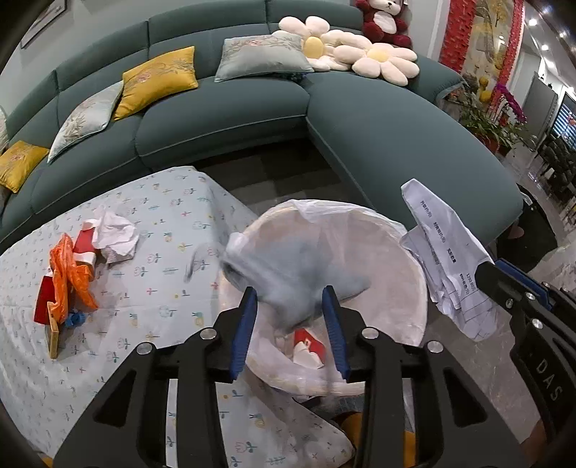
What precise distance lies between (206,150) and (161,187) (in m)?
0.48

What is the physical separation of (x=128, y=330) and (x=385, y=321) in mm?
366

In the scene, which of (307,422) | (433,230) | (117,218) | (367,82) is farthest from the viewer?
(367,82)

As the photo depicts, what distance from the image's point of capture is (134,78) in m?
0.68

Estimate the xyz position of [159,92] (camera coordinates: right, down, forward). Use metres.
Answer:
(-0.551, -0.602, 0.684)

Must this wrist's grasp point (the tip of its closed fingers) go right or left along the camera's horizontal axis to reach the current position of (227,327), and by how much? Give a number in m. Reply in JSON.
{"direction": "left", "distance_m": 0.026}

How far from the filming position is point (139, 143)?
2.088 feet

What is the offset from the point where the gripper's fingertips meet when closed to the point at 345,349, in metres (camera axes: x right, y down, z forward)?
(0.021, 0.008, -0.058)

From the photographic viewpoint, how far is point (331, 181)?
1014mm

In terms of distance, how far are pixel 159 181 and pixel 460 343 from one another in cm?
107.7

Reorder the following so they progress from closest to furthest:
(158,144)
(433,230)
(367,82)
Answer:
(433,230)
(158,144)
(367,82)

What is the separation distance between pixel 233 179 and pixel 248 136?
26.5cm

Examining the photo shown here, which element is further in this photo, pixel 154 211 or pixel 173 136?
pixel 173 136

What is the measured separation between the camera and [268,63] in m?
0.74

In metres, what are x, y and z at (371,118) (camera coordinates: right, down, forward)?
(0.266, -0.369, 0.609)

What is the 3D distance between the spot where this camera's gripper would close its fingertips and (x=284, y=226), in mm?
185

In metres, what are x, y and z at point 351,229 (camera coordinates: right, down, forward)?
(0.092, -0.007, 0.318)

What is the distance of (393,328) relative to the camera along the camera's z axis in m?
0.26

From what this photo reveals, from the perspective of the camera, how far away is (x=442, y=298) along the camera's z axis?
0.387 feet

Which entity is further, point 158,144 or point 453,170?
point 158,144

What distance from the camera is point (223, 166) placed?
1053 mm

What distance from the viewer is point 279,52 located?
738 mm

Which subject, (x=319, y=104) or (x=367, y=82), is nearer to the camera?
(x=319, y=104)

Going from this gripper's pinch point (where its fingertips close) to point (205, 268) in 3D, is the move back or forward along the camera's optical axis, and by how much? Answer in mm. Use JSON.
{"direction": "forward", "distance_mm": 143}

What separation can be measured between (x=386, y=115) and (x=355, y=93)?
19.2 cm

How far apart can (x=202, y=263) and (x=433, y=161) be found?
24.51 inches

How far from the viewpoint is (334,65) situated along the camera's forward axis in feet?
3.12
